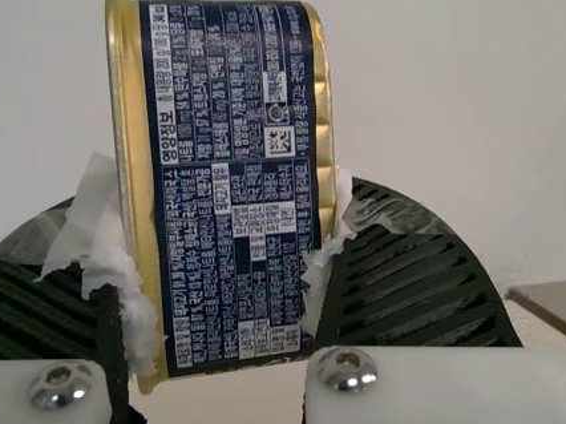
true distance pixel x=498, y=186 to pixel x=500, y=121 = 4.2 in
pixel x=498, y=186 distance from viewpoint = 30.7 in
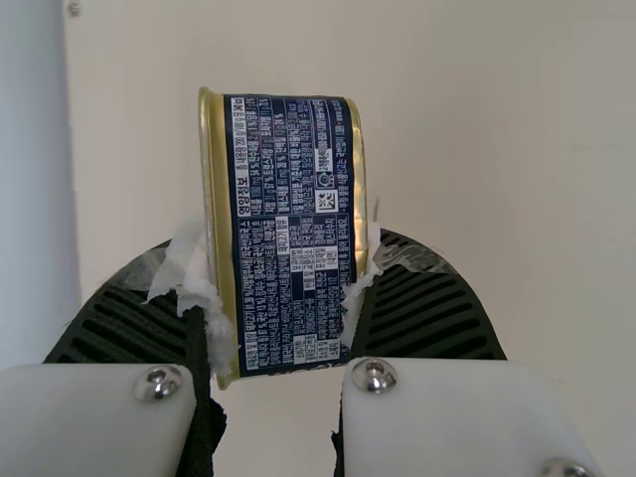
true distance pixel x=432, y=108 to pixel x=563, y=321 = 5.9 in
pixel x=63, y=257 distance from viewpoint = 16.6 in
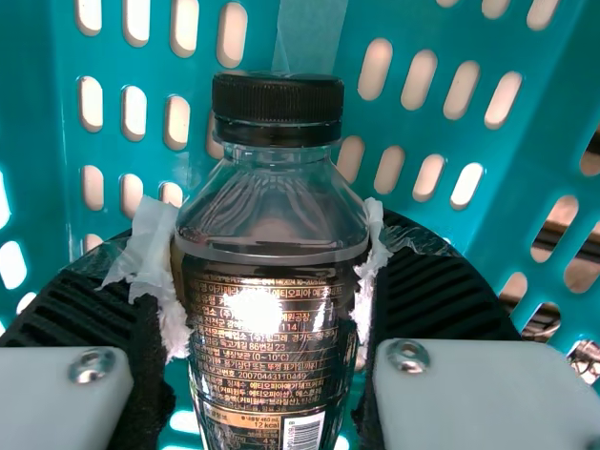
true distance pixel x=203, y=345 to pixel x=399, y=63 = 4.9 in
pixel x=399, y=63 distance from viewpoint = 5.6 in
